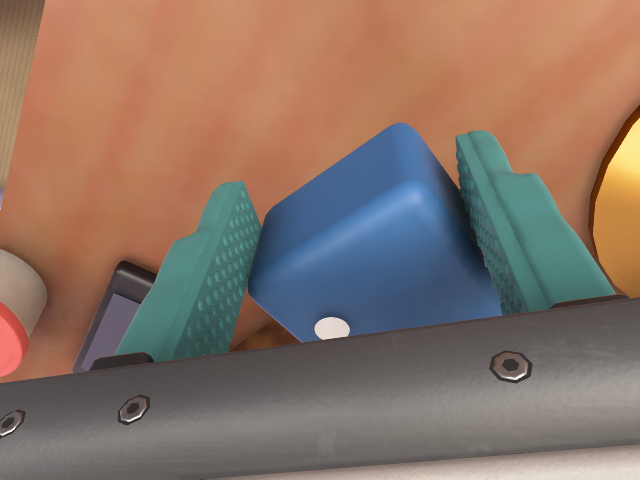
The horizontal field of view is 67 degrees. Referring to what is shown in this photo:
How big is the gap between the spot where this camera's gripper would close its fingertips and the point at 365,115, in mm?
138

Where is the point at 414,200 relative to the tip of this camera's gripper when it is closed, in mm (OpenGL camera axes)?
(12, -8, 39)

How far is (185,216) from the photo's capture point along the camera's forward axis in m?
0.326

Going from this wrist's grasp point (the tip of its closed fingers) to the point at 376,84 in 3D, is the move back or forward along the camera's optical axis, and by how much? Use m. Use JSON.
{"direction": "forward", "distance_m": 0.115}

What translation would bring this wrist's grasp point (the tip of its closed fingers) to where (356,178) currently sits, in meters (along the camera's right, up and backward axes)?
(0.000, 0.000, 0.019)

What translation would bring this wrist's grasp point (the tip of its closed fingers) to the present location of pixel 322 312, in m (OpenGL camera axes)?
(-0.009, -0.038, 0.017)

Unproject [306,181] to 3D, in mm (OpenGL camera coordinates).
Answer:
(-9, 37, -305)

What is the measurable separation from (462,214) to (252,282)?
6.1 centimetres

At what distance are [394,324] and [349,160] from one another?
0.165ft

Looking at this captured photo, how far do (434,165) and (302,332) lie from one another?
0.061 meters

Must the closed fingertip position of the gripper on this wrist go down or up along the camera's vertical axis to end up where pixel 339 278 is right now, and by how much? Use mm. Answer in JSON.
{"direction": "down", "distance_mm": 27}

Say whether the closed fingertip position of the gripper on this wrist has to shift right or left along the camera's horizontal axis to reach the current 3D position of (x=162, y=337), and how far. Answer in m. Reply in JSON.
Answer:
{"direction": "left", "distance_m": 0.042}

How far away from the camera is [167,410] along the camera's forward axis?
0.065 m

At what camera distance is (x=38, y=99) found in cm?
28.3

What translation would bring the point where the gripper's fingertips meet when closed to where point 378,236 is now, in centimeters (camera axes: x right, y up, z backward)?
(0.5, -1.6, 3.3)

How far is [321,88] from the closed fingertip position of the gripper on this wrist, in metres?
0.137

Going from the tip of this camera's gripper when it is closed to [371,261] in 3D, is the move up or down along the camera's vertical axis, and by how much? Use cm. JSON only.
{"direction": "down", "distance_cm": 2.3}

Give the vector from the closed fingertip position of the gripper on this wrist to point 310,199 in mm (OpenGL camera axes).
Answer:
(-13, -5, 7)

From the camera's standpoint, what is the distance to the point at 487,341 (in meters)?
0.061

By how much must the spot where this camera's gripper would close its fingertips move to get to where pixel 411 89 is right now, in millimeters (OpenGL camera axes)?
(41, 67, -115)
